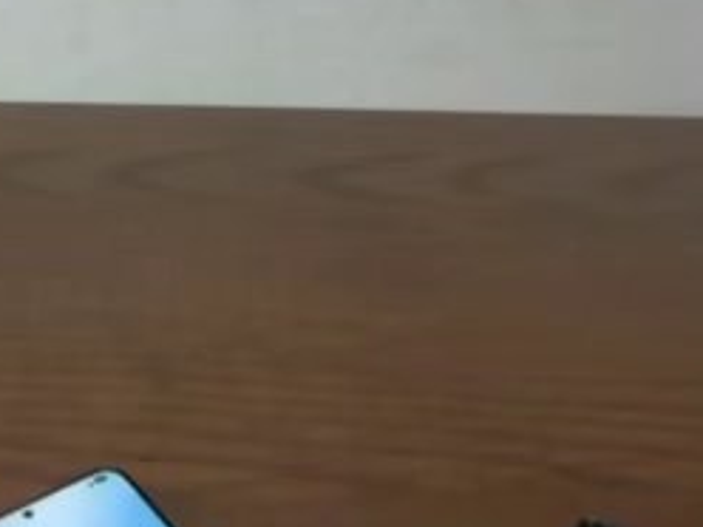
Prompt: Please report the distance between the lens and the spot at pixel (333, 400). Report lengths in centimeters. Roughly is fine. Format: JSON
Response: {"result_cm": 38}

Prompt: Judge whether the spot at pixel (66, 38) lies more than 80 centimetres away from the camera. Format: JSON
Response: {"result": false}

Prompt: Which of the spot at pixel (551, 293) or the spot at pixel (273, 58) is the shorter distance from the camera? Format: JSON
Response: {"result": "spot at pixel (551, 293)"}

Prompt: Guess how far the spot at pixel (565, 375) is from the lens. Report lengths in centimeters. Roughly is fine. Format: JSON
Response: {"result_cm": 43}

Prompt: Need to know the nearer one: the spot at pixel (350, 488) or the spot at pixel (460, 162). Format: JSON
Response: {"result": "spot at pixel (350, 488)"}

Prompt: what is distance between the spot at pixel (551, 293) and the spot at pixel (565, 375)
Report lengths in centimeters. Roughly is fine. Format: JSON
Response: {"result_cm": 7}

